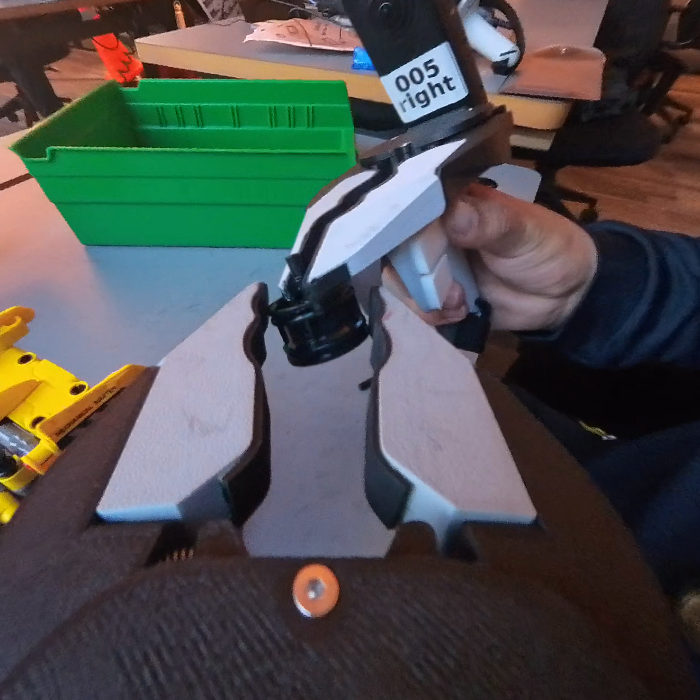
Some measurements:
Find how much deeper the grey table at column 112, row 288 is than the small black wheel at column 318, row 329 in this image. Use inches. 8
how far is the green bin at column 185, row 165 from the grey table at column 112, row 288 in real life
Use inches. 5
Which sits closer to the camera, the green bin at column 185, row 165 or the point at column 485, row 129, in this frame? point at column 485, row 129
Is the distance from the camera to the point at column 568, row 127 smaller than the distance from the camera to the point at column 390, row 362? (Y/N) N
